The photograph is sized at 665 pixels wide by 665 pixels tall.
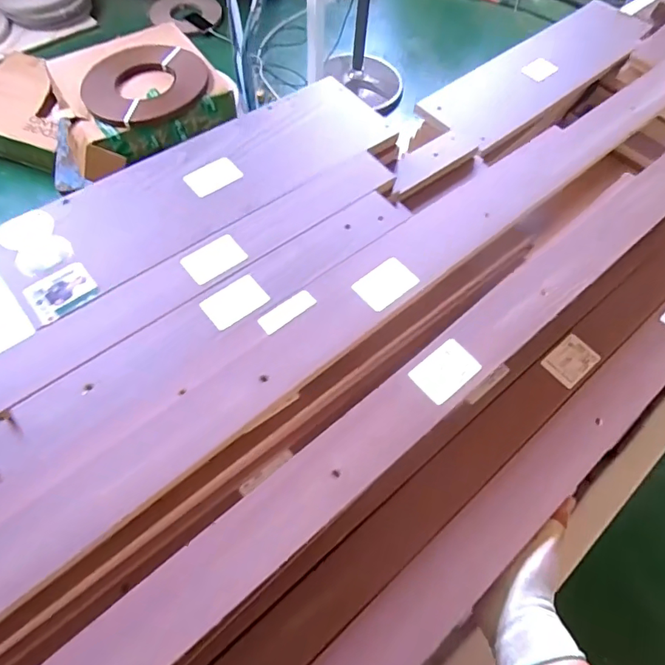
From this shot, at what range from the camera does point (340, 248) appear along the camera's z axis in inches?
21.39

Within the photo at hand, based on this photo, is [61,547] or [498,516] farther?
[498,516]

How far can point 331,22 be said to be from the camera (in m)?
2.19

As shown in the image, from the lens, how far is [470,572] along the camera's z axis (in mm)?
428

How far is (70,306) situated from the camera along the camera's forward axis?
0.50 m

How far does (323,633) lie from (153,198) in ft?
1.60

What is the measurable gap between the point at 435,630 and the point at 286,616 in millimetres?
126

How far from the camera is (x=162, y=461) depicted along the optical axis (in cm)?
41.2

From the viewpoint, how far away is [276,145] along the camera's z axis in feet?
2.04

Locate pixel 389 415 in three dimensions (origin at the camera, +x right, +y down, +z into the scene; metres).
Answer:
(0.051, 0.075, 0.435)

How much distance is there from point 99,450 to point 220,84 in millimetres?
1523

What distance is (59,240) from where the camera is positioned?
550 millimetres

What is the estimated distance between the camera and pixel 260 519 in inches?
15.12

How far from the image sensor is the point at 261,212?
1.860 feet

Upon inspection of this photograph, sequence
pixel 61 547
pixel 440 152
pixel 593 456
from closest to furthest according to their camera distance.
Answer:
pixel 61 547 → pixel 593 456 → pixel 440 152

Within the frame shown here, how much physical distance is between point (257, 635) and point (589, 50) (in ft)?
3.95

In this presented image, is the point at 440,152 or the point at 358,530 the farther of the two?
the point at 440,152

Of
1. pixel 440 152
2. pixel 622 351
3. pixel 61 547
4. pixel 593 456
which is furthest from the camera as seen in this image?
pixel 440 152

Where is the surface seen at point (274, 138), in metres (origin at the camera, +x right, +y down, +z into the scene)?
(-0.076, -0.256, 0.630)

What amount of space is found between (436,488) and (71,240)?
476 millimetres

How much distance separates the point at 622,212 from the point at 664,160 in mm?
136

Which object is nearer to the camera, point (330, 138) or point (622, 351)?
point (622, 351)

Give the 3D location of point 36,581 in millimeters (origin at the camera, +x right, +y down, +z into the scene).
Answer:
(-223, 188, 367)
